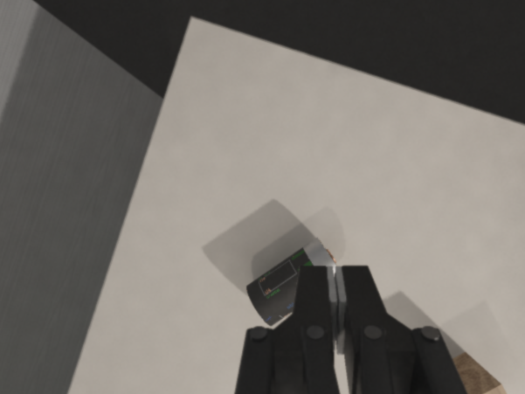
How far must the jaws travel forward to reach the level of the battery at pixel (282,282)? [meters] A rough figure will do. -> 0.09 m.
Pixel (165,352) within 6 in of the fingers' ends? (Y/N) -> N.
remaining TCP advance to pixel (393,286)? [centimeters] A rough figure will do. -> 11 cm.
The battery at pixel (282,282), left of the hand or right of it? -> Left.
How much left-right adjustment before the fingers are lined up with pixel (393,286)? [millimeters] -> 57 mm to the right.
